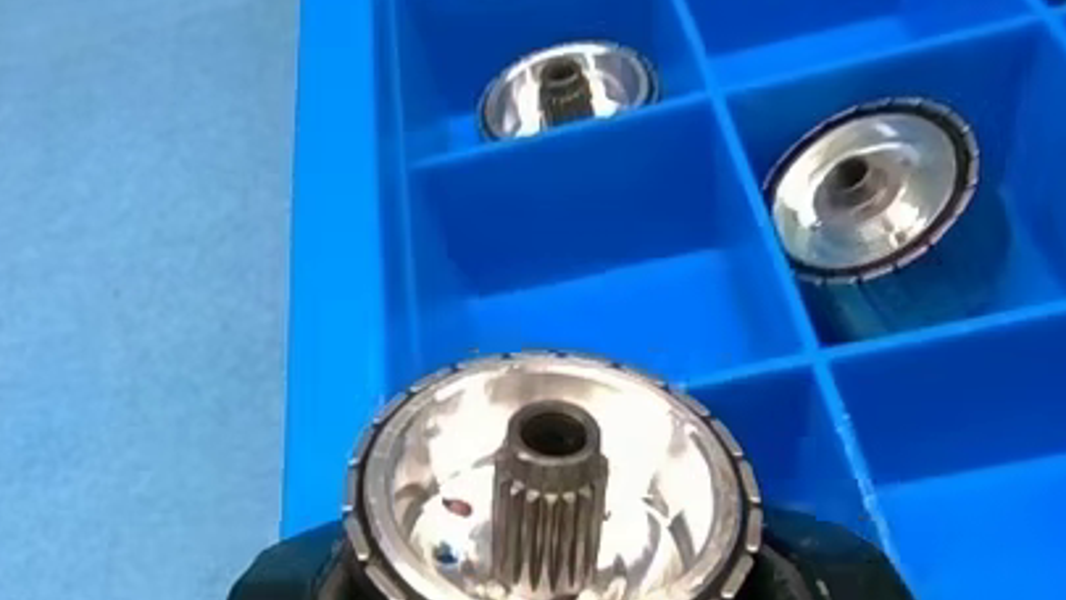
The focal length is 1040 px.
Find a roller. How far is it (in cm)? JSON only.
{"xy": [551, 551], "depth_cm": 8.9}
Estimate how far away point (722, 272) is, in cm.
18.2
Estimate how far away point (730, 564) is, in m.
0.088
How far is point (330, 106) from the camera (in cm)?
15.6
